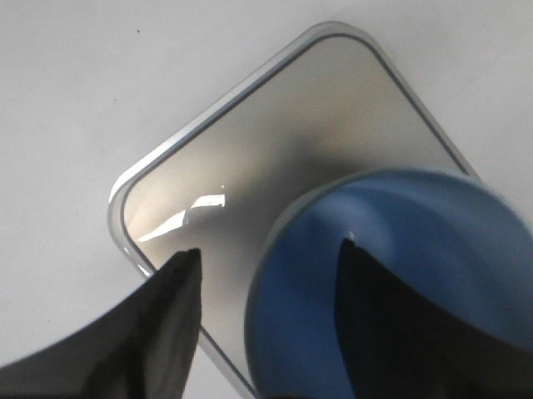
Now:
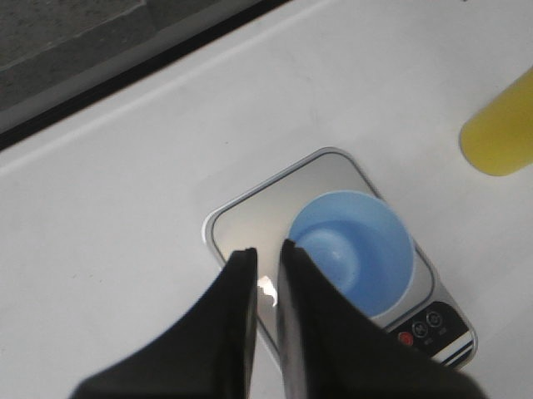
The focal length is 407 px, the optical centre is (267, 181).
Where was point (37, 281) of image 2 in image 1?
out of view
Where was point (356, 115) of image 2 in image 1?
out of view
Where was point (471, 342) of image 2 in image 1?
out of view
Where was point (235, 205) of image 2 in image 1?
[170, 156]
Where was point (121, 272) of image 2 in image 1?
out of view
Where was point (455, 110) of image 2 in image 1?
out of view
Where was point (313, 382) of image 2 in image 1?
on the gripper
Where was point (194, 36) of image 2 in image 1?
out of view
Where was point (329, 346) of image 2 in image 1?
on the gripper
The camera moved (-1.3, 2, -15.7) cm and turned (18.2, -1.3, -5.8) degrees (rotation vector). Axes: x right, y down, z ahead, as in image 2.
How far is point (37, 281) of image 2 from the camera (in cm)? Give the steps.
Same point in image 1: out of view, so can't triangulate
Estimated depth ≈ 33.8 cm
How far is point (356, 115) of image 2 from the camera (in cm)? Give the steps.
Same point in image 1: out of view, so can't triangulate
Estimated depth ≈ 39.1 cm
